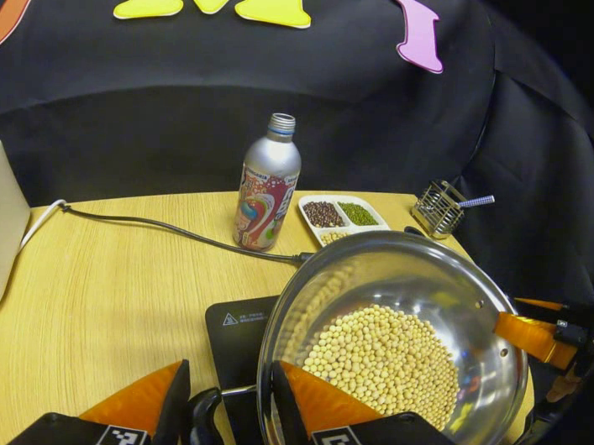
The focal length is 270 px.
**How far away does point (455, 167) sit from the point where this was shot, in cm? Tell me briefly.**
Relative to the camera, point (455, 167) sits at a depth of 67.7 centimetres.

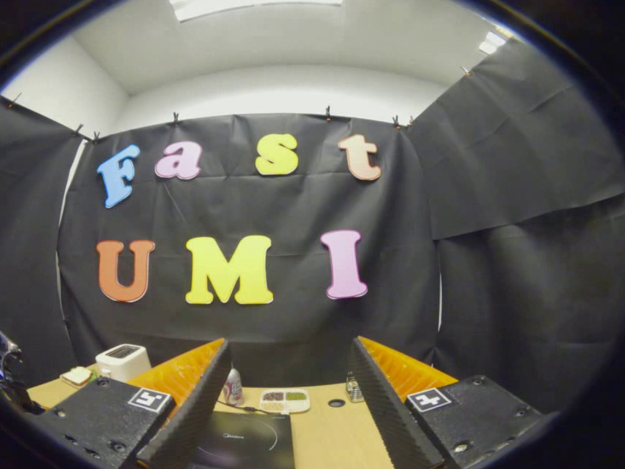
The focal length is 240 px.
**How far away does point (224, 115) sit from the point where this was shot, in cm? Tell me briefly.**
Relative to the camera, point (224, 115) sits at a depth of 109.8 centimetres.

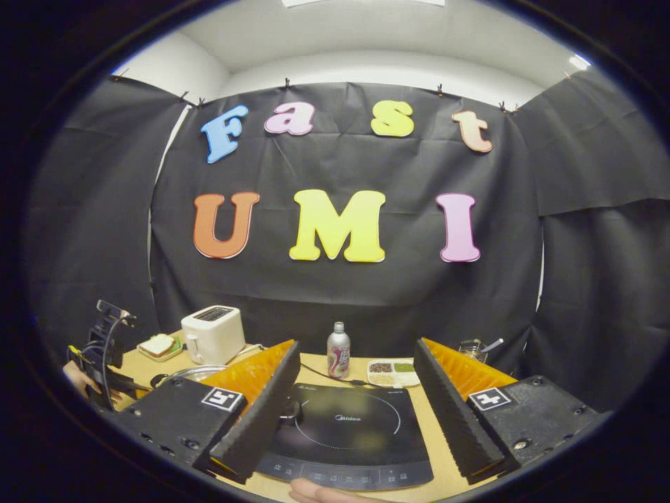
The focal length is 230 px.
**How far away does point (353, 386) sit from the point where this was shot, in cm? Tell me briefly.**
Relative to the camera, point (353, 386) sits at a depth of 51.3 centimetres.

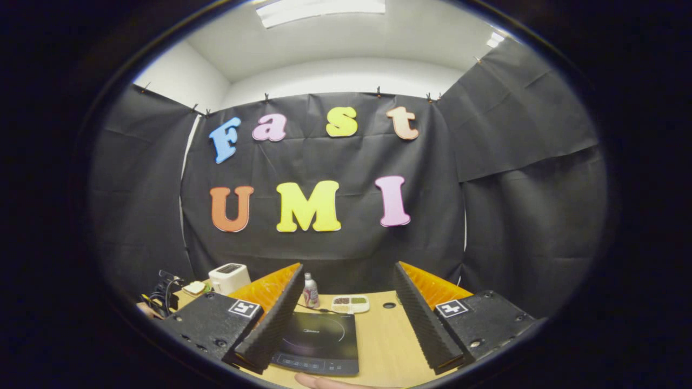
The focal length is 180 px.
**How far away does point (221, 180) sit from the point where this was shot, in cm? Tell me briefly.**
Relative to the camera, point (221, 180) sits at a depth of 93.7 centimetres.

